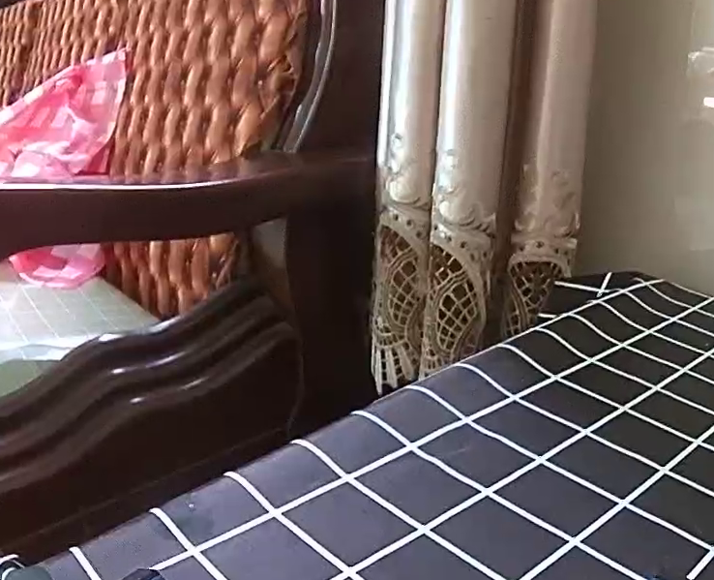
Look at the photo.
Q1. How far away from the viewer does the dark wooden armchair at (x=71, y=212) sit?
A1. About 493mm.

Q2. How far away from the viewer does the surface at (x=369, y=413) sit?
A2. About 346mm.

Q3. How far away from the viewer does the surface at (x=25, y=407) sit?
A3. About 560mm.

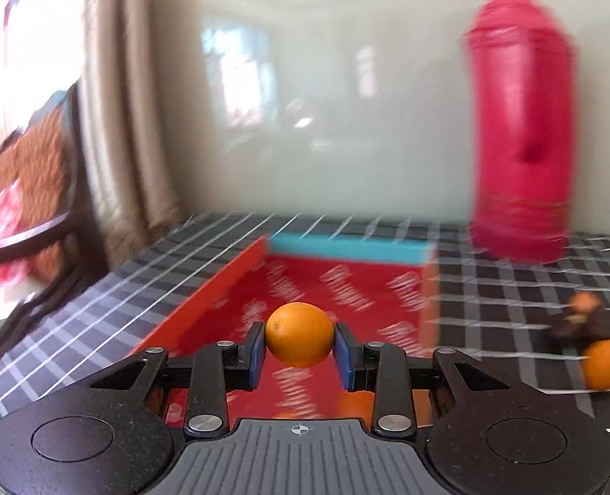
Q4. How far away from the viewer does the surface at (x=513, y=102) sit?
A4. About 257mm.

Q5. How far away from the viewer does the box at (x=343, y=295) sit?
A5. About 309mm.

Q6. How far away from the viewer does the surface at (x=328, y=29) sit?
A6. About 431mm.

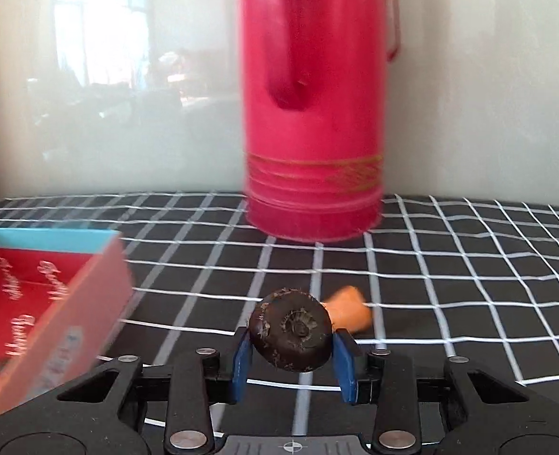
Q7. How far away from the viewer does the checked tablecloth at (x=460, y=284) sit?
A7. About 258mm.

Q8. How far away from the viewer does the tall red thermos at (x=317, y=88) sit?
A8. About 268mm.

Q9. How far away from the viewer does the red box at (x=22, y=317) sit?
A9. About 228mm.

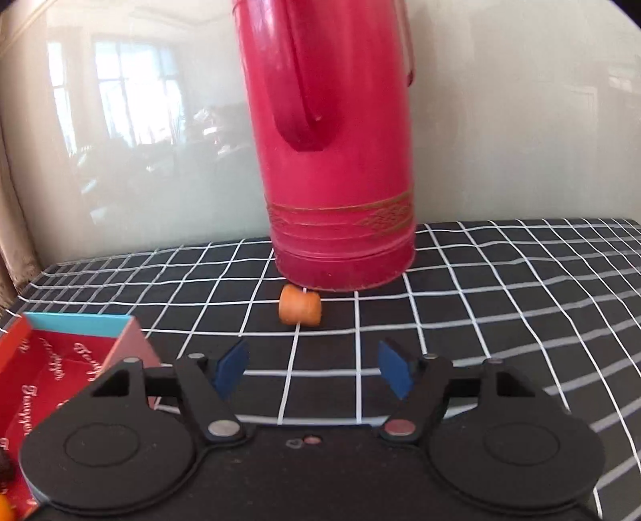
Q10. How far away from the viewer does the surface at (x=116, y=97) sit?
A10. About 299mm.

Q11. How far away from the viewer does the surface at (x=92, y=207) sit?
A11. About 388mm.

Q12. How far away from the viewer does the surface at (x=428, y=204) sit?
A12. About 352mm.

